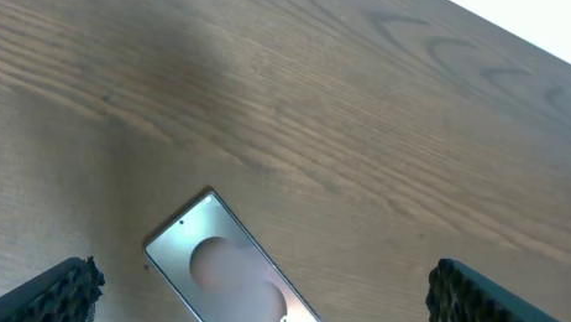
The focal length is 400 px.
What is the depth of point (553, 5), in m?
0.59
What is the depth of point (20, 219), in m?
0.31
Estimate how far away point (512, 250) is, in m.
0.49
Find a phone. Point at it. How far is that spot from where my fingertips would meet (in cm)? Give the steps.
Where the fingertips would meet: pixel (261, 282), depth ~ 9.5 cm
Phone: pixel (232, 287), depth ~ 34.7 cm
Ahead = object depth - fingertip depth = 34.7 - 9.5 = 25.2 cm
Right of the fingertips ~ -2.7 cm
Down from the fingertips ~ 9.4 cm
Distance = sqrt(ahead**2 + right**2 + down**2) = sqrt(25.2**2 + (-2.7)**2 + 9.4**2) = 27.0 cm
